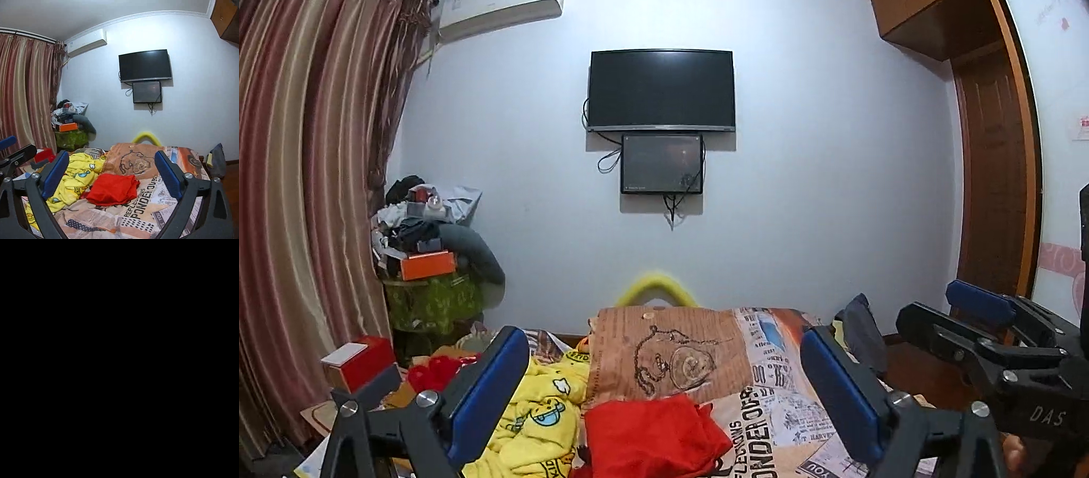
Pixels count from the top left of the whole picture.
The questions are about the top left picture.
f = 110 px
[request] So how far away from us is the surface at 118,177 in this picture in m? Roughly is fine. Answer in a sentence.
[reply] From the look of it, the surface at 118,177 is 0.6 metres from the camera.
[request] Need depth of the surface at 170,141 from the camera. Answer in m. Roughly is fine. Answer in a sentence.
[reply] The distance from the camera to the surface at 170,141 is 1.5 metres.
[request] In terms of distance to the camera, which is greater: the surface at 33,78 or the surface at 59,39? Answer in a sentence.
[reply] Of the surface at 33,78 and the surface at 59,39, the one farther from the camera is the surface at 59,39.
[request] How far would I have to move to get from the surface at 118,177 to the surface at 170,141 in a straight line in m? Roughly is fine. Answer in a sentence.
[reply] In the real scene, the surface at 118,177 and the surface at 170,141 are separated by 1.1 metres, point to point.
[request] Please estimate how far the surface at 184,166 lies from the surface at 33,78. Answer in m. Roughly is fine. Answer in a sentence.
[reply] The direct distance between the surface at 184,166 and the surface at 33,78 works out to 2.2 metres.
[request] As seen in the photo, which lies farther from the camera: the surface at 184,166 or the surface at 54,140? Answer in a sentence.
[reply] Looking at the surface at 184,166 and the surface at 54,140, the one further back is the surface at 54,140.
[request] i need the depth for the surface at 114,39
Answer in m. Roughly is fine. Answer in a sentence.
[reply] From the look of it, the surface at 114,39 is 1.5 metres from the camera.
